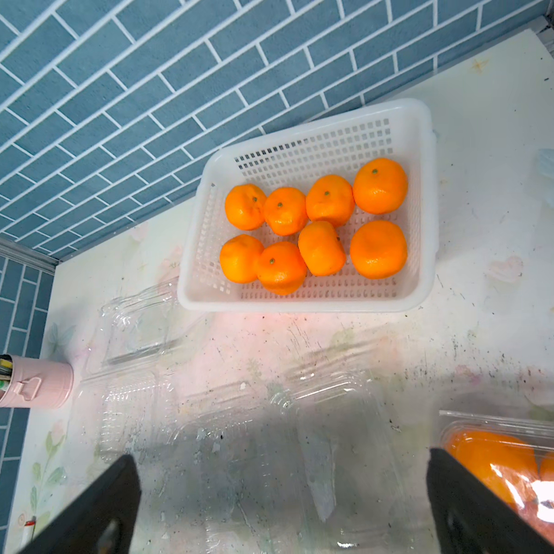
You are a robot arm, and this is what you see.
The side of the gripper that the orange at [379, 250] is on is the right.
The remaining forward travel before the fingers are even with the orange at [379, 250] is 0.309 meters.
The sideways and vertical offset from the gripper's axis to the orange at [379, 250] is 0.131 meters right and 0.052 meters down.
